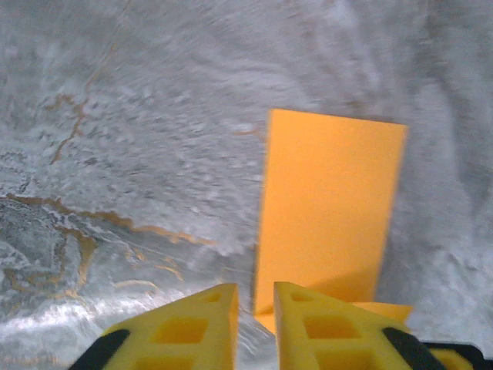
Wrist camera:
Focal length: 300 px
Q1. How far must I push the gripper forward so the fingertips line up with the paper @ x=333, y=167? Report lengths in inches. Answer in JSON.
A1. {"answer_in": 3.1}

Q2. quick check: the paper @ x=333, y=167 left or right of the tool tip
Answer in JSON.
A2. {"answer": "right"}

